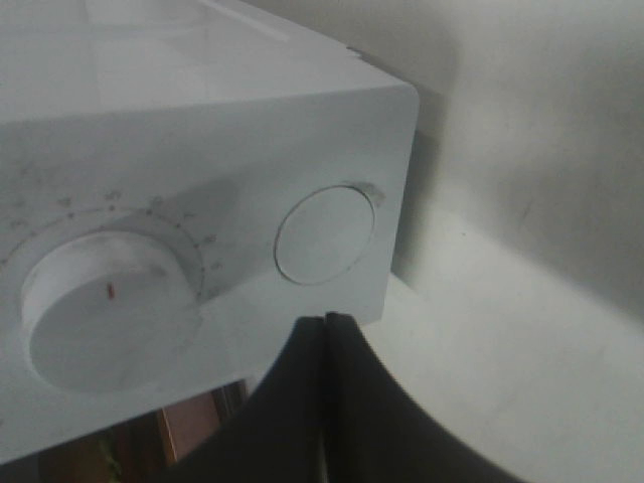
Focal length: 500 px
Q: distance between the spot at pixel (118, 75) and the spot at pixel (9, 22) (cm)? Reply in plain English. -> 7.7 centimeters
the depth at the spot at pixel (124, 133) (cm)? Reply in plain English. -> The spot at pixel (124, 133) sits about 10.6 centimeters away.
From the camera, how far is the spot at pixel (400, 16) (cm)? Reply in plain English. -> That's 16.9 centimeters.
Compute the depth of the spot at pixel (500, 201) in camera coordinates. In cm, please. Reply in plain English. -> Depth: 14.6 centimeters.
How far away from the viewer does the spot at pixel (118, 75) sit (cm)? Reply in plain English. -> It's roughly 12.7 centimeters from the lens.
how far the spot at pixel (124, 133) from the spot at pixel (169, 344)
In cm, please. Reply in plain English. -> Around 5.2 centimeters, point to point.
Please report the distance between the lens and the spot at pixel (9, 22). In cm, please. Reply in plain English. -> Its depth is about 17.1 centimeters.
